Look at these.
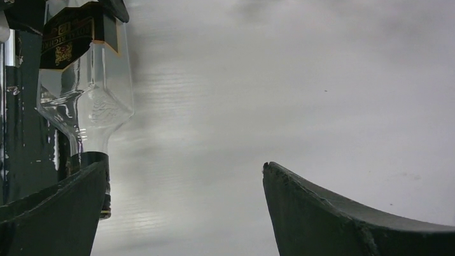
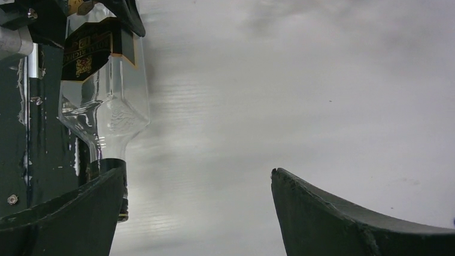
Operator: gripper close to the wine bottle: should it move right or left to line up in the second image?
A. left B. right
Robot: A
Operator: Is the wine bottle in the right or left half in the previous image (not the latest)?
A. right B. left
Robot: B
